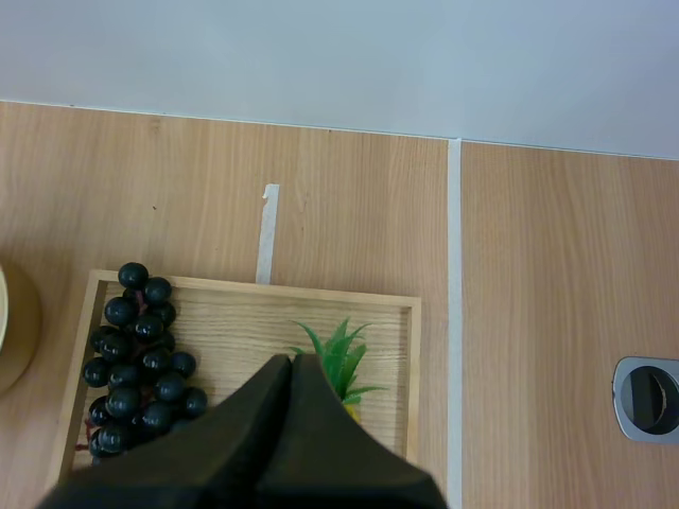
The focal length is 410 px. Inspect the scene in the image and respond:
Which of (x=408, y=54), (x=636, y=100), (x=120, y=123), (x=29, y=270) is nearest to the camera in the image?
(x=408, y=54)

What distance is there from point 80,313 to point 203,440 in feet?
1.10

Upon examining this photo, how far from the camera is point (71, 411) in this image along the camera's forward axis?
297 mm

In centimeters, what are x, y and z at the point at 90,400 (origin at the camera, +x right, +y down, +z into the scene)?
(-19.3, 10.9, 31.2)

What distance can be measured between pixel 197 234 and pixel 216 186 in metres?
0.05

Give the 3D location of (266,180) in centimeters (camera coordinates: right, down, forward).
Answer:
(-6.7, -6.9, 36.7)

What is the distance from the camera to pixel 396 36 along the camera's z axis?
262 millimetres

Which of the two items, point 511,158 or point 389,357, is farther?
point 511,158

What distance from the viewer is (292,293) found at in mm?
323

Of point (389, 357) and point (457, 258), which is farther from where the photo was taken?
point (457, 258)

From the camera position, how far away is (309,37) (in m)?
0.27

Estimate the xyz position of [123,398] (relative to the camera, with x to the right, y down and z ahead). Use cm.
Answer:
(-14.0, 9.0, 26.2)

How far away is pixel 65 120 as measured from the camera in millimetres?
368

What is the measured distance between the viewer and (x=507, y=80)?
11.65 inches

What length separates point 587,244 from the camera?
0.37m

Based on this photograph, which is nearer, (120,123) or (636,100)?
(636,100)

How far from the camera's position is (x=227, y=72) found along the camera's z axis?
309mm

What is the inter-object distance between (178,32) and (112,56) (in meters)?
0.07

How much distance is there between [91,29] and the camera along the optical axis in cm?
27.2

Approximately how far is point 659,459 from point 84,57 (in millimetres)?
553

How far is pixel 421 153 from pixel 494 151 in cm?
7.0

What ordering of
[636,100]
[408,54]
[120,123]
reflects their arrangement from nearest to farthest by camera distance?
[408,54]
[636,100]
[120,123]

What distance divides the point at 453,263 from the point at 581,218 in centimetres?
13.0
